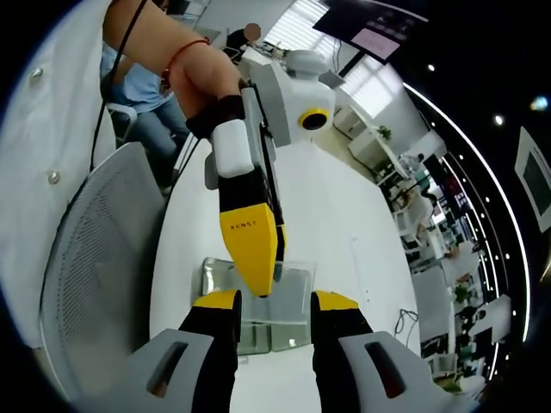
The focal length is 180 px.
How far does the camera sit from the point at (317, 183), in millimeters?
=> roughly 663 mm
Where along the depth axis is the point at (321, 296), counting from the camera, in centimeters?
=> roughly 9.9 cm
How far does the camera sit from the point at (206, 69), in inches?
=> roughly 4.2 in
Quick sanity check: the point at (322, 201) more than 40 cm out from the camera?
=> yep
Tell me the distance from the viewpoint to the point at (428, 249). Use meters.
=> roughly 1.745 m
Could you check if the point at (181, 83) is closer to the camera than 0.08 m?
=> nope
